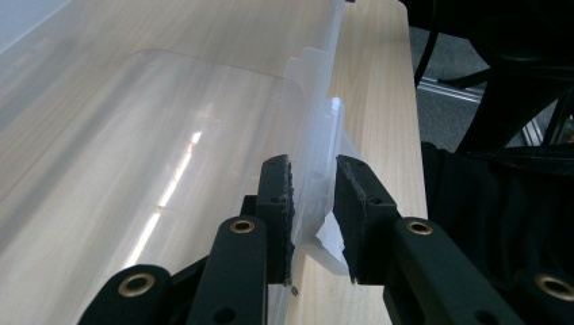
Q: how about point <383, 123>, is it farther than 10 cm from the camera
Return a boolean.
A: true
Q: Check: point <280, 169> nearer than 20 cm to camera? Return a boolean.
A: true
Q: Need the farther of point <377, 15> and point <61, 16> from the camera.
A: That would be point <377, 15>.
